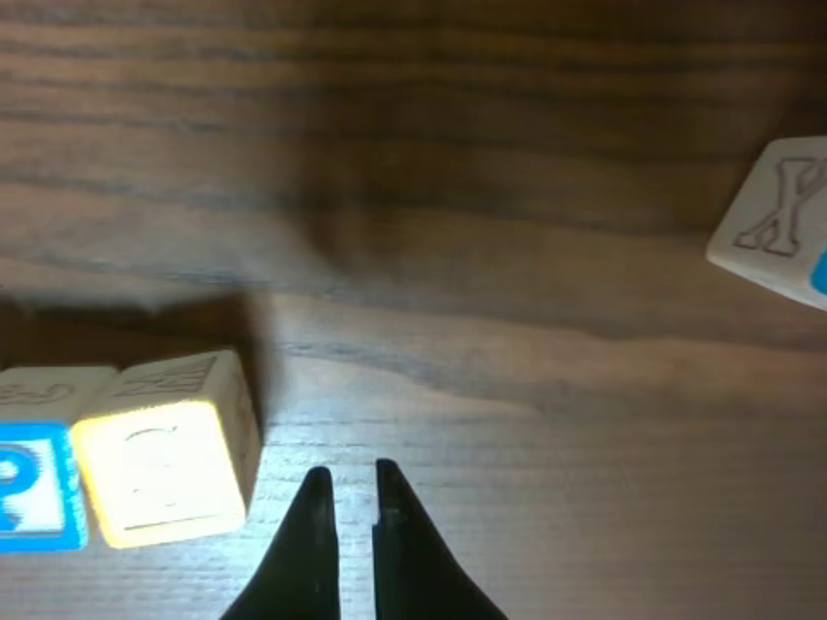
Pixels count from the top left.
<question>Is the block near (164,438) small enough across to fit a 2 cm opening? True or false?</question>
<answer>False</answer>
